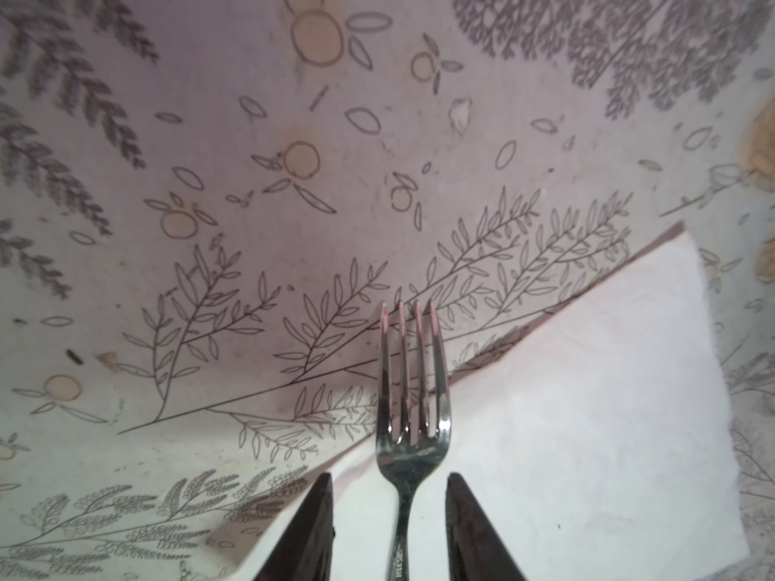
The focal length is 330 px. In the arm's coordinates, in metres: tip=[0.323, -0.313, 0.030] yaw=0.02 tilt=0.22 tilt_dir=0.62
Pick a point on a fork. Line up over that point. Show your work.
Fork: pixel (406, 461)
Where the gripper would land: (383, 470)
Offset right in the image ≈ 0.007 m
Offset up in the image ≈ 0.003 m
Image right, in the arm's axes = (cos(yaw), sin(yaw)) = (cos(0.02), sin(0.02)) = (1.000, 0.020)
Image up, in the arm's axes = (-sin(yaw), cos(yaw)) = (-0.020, 1.000)
Move = offset right · image right + offset up · image up = 0.007 · (1.000, 0.020) + 0.003 · (-0.020, 1.000) = (0.007, 0.003) m
Goal = tip + move = (0.323, -0.313) + (0.007, 0.003) = (0.330, -0.310) m
Distance to move = √(0.007² + 0.003²) = 0.008 m
Lined up already (within 0.02 m)? 0.008 < 0.02, so yes
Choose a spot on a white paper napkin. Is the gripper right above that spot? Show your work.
White paper napkin: pixel (590, 454)
Where the gripper would land: (383, 470)
Offset right in the image ≈ 0.087 m
Offset up in the image ≈ -0.017 m (measured in the arm's xy plane; from this camera angle, the point appears above the landing spot)
Image right, in the arm's axes = (cos(yaw), sin(yaw)) = (cos(0.02), sin(0.02)) = (1.000, 0.020)
Image up, in the arm's axes = (-sin(yaw), cos(yaw)) = (-0.020, 1.000)
Move = offset right · image right + offset up · image up = 0.087 · (1.000, 0.020) + (-0.017) · (-0.020, 1.000) = (0.087, -0.015) m
Goal = tip + move = (0.323, -0.313) + (0.087, -0.015) = (0.410, -0.328) m
Distance to move = √(0.087² + (-0.015)²) = 0.088 m
Lined up (within 0.02 m)? 0.088 ≥ 0.02, so no
